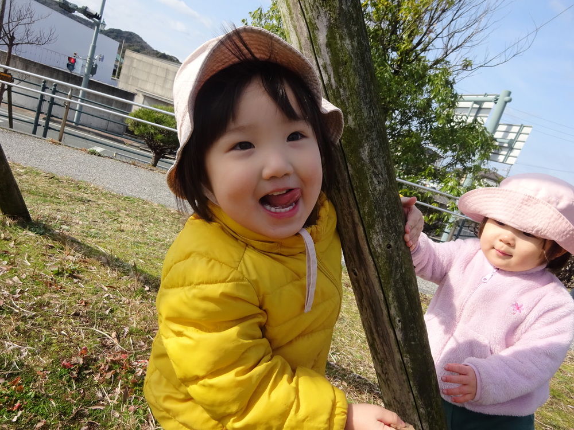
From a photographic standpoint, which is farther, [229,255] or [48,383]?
[48,383]

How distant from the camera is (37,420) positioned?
1.88m

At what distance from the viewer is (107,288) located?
3.00 meters

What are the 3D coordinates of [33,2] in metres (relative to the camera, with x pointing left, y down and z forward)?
(21.06, -17.68, 34.28)

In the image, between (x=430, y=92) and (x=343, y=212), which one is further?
(x=430, y=92)

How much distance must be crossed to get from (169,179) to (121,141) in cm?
2019

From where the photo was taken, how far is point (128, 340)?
2.57 m

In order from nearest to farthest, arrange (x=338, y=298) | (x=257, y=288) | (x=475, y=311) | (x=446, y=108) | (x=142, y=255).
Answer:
1. (x=257, y=288)
2. (x=338, y=298)
3. (x=475, y=311)
4. (x=142, y=255)
5. (x=446, y=108)

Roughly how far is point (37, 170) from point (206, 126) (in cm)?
542

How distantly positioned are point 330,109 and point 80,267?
2589 mm

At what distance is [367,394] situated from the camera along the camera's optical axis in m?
2.88

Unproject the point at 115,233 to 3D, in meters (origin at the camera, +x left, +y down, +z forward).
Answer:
(1.72, 0.18, 4.14)

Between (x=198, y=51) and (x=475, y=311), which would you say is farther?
(x=475, y=311)

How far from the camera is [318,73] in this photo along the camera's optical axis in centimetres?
142

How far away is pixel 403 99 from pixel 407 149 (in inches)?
38.3

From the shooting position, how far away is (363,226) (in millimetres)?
1520

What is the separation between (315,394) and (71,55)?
50.3 meters

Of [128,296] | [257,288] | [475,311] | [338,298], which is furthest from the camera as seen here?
[128,296]

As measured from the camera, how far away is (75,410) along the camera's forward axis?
1.99m

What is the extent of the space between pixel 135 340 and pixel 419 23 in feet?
25.5

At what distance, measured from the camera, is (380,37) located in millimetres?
8031

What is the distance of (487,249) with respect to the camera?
1.92 meters

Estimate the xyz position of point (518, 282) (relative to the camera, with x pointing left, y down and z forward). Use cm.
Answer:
(-103, 30, 184)
